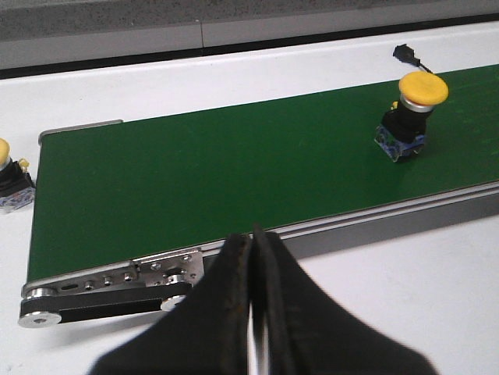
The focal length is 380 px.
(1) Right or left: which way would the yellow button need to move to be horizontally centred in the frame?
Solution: left
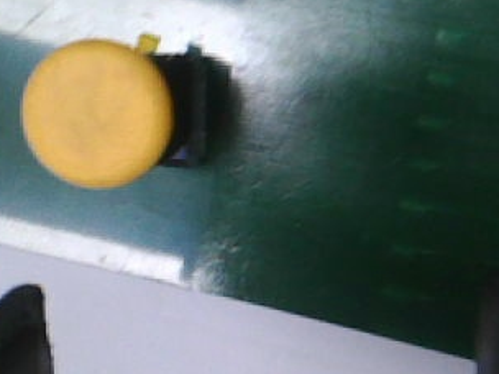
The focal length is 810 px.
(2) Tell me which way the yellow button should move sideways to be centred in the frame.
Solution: right
